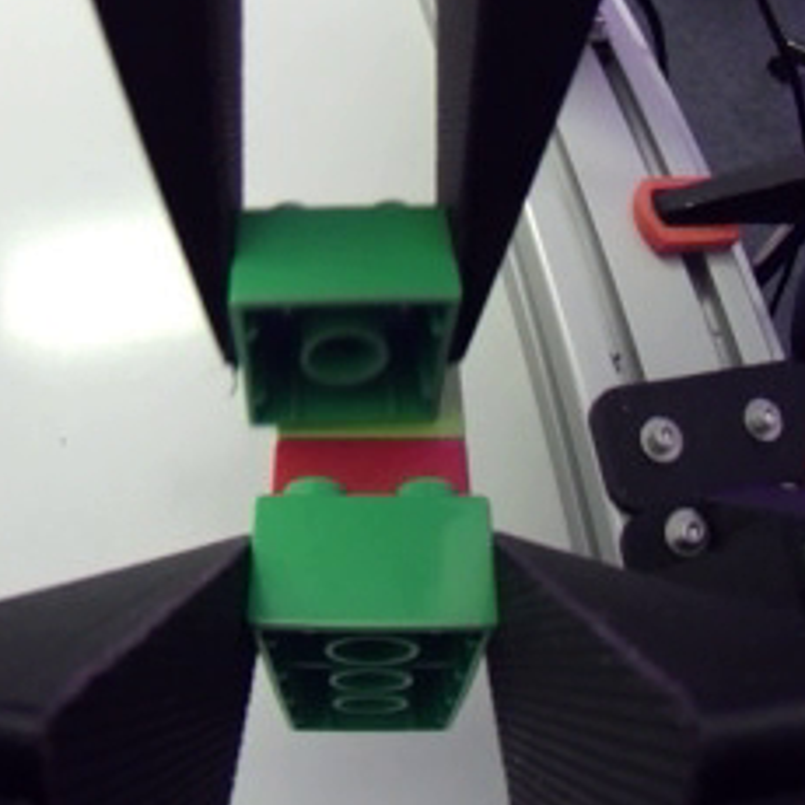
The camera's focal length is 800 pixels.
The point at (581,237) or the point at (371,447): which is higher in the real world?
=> The point at (371,447).
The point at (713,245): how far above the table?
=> 1.9 inches.
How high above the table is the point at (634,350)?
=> 1.5 inches.
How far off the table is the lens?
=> 10.1 inches.
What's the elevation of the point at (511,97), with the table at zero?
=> 7.2 inches.
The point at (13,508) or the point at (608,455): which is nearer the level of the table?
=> The point at (13,508).
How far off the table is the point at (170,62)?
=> 7.3 inches.
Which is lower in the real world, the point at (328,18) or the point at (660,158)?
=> The point at (328,18).
